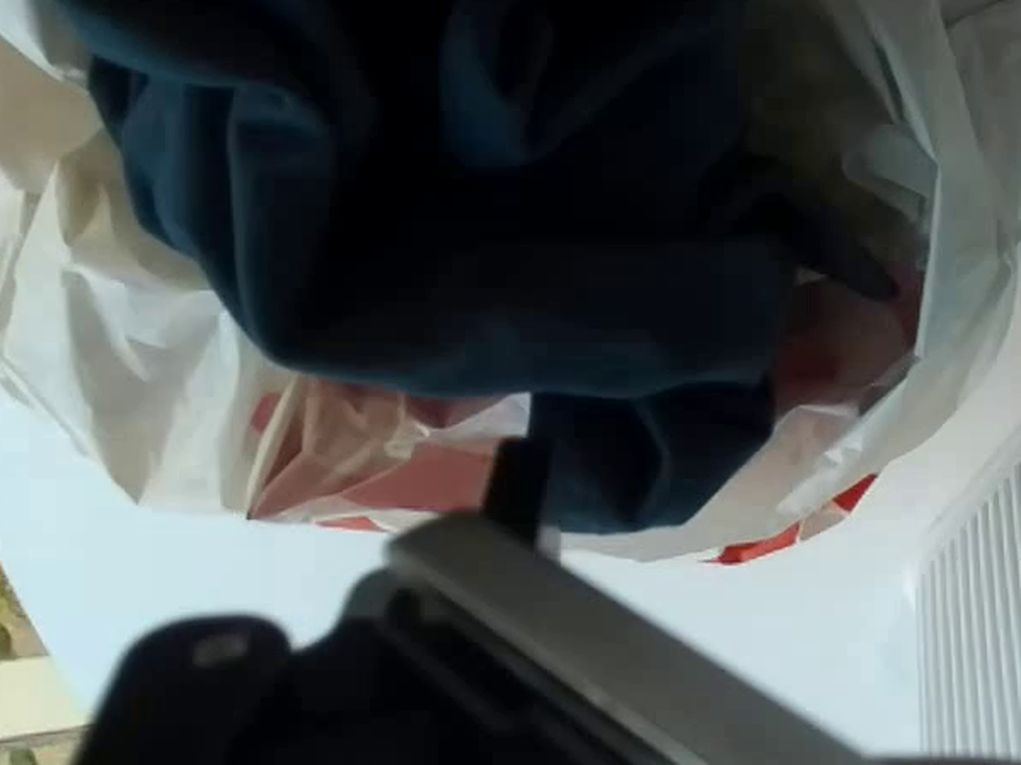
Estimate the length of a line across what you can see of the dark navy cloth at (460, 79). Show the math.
Real span ≈ 14.1 cm
Opposite edges: (126, 170), (743, 3)
Span in the image = √((743 - 126)² + (170 - 3)²) = 639 px
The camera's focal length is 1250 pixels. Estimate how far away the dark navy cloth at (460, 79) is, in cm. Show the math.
Distance = focal length × real span / span in the image = 1250 × 14.1 / 639 = 27.6 cm
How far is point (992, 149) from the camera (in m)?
0.328
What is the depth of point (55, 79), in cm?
30.3
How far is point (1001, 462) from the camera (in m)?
0.408
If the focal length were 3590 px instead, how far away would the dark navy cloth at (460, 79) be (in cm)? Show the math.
Distance = focal length × real span / span in the image = 3590 × 14.1 / 639 = 79.2 cm
